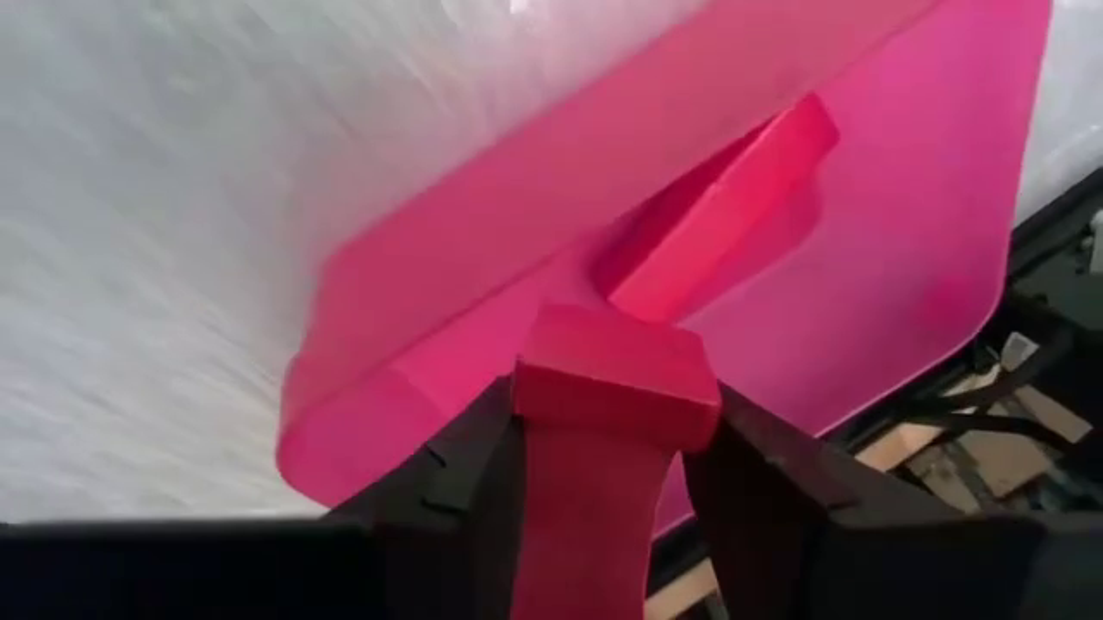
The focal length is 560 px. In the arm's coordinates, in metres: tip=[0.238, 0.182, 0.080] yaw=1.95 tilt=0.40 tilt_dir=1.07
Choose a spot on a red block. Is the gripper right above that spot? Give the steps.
Red block: at (609, 424)
Spot straight below the gripper: (604, 406)
Error right in the image: about -0.005 m
Error up in the image: about 0.016 m (as if seen from straight overhead; perspective puts the point's pixel below the landing spot)
Image right, in the arm's axes = (cos(yaw), sin(yaw)) = (cos(1.95), sin(1.95)) = (-0.370, 0.929)
Image up, in the arm's axes = (-sin(yaw), cos(yaw)) = (-0.929, -0.370)
Move = error right * image right + error up * image up = -0.005 * (-0.370, 0.929) + 0.016 * (-0.929, -0.370) = (-0.013, -0.011) m
New position = tip + move = (0.238, 0.182) + (-0.013, -0.011) = (0.225, 0.171) m
Length of the move = sqrt((-0.013)^2 + (-0.011)^2) = 0.017 m
Lined up (within 0.02 m)? 0.017 < 0.02, so yes
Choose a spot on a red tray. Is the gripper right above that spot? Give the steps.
Red tray: at (862, 259)
Spot straight below the gripper: (604, 406)
Error right in the image: about 0.131 m
Error up in the image: about -0.032 m (as if seen from straight overhead; perspective puts the point's pixel above the landing spot)
Image right, in the arm's axes = (cos(yaw), sin(yaw)) = (cos(1.95), sin(1.95)) = (-0.370, 0.929)
Image up, in the arm's axes = (-sin(yaw), cos(yaw)) = (-0.929, -0.370)
Move = error right * image right + error up * image up = 0.131 * (-0.370, 0.929) + (-0.032) * (-0.929, -0.370) = (-0.019, 0.134) m
New position = tip + move = (0.238, 0.182) + (-0.019, 0.134) = (0.219, 0.316) m
Length of the move = sqrt((-0.019)^2 + 0.134^2) = 0.135 m
Lined up (within 0.02 m)? 0.135 >= 0.02, so no
